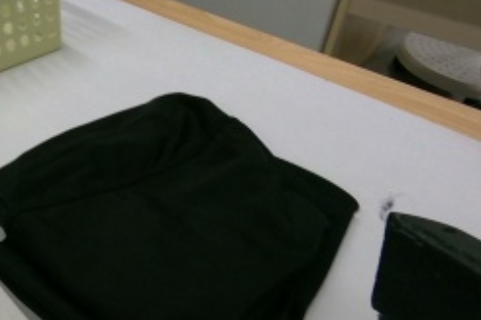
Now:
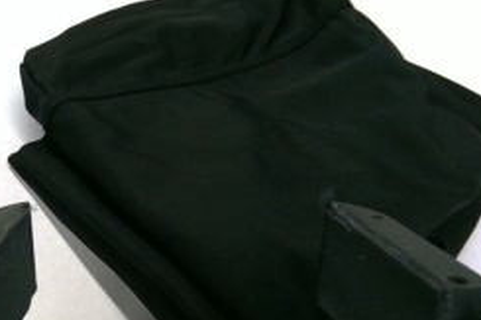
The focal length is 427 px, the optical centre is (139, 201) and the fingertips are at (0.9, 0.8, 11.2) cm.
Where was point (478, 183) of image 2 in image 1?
[313, 247]
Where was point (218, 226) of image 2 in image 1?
[132, 295]
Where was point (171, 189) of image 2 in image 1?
[99, 271]
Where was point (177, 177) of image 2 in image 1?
[104, 262]
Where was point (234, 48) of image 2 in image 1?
[147, 158]
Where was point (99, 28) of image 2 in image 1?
[45, 152]
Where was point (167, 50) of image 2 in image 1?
[97, 164]
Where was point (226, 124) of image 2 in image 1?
[141, 218]
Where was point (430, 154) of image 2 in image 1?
[283, 227]
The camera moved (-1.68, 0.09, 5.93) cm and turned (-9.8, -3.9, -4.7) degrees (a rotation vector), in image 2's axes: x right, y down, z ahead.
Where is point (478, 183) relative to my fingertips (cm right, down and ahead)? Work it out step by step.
In image 1: (313, 247)
Lens distortion: small
With the camera's turn undone = (313, 247) rotated by (9.8, 3.9, 4.7) degrees = (345, 190)
Parallax in x = 345 − 478 = -133 px
Pixels from centre = 345 − 139 = 206 px
Depth = (focal length × move right − pixels from centre × move ahead) ÷ parallax = (427 × (-1.68) − 206 × 5.93) ÷ (-133) = (-717.36 − 1221.58) ÷ (-133) = -1938.94 ÷ (-133) = 14.6 cm
Right of the camera = (x − centre x) × depth ÷ focal length = (478 − 139) × 14.6 ÷ 427 = 11.6 cm
Down from the camera = (y − centre y) × depth ÷ focal length = (183 − 201) × 14.6 ÷ 427 = -0.6 cm
From the fingertips = (right, down, depth) − fingertips = (11.6, -0.6, 14.6) − (0.9, 0.8, 11.2) = (10.7, -1.4, 3.4) cm
Between the fingers? no
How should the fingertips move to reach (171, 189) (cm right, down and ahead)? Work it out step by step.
In image 1: (99, 271)
Lens distortion: small
With the camera's turn undone = (99, 271) rotated by (9.8, 3.9, 4.7) degrees = (126, 195)
Parallax in x = 126 − 171 = -45 px
Pixels from centre = 126 − 139 = -13 px
Depth = (focal length × move right − pixels from centre × move ahead) ÷ parallax = (427 × (-1.68) − (-13) × 5.93) ÷ (-45) = (-717.36 − (-77.09)) ÷ (-45) = -640.27 ÷ (-45) = 14.2 cm
Right of the camera = (x − centre x) × depth ÷ focal length = (171 − 139) × 14.2 ÷ 427 = 1.1 cm
Down from the camera = (y − centre y) × depth ÷ focal length = (189 − 201) × 14.2 ÷ 427 = -0.4 cm
From the fingertips = (right, down, depth) − fingertips = (1.1, -0.4, 14.2) − (0.9, 0.8, 11.2) = (0.2, -1.2, 3.0) cm
Between the fingers? no
